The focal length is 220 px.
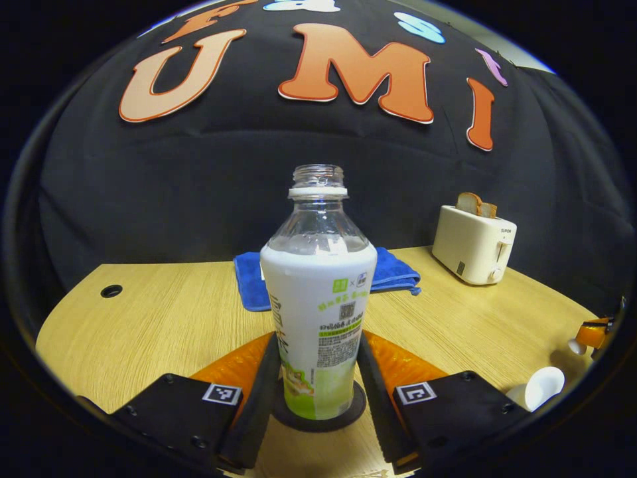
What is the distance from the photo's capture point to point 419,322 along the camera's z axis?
268 millimetres

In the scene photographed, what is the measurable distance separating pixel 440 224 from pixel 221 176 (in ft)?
1.718

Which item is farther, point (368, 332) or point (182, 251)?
point (182, 251)

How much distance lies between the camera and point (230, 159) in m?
0.350

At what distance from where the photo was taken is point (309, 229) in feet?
0.297

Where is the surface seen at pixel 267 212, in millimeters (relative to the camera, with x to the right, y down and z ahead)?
(-101, -60, 406)

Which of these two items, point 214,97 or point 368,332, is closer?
point 368,332

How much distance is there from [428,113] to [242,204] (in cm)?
49.0

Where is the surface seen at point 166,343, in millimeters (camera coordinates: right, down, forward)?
(-193, 150, 186)

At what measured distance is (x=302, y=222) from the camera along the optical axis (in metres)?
0.093

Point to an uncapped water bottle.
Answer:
[317, 279]

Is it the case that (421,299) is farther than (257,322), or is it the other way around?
(421,299)

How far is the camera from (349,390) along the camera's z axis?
4.42 inches

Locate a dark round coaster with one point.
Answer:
(319, 426)

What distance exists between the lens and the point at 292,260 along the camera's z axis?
8.1 cm

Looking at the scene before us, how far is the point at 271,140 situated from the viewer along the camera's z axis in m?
0.354

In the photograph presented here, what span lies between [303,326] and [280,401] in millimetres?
136

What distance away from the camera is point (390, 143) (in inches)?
15.88

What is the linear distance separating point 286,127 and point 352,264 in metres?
0.376
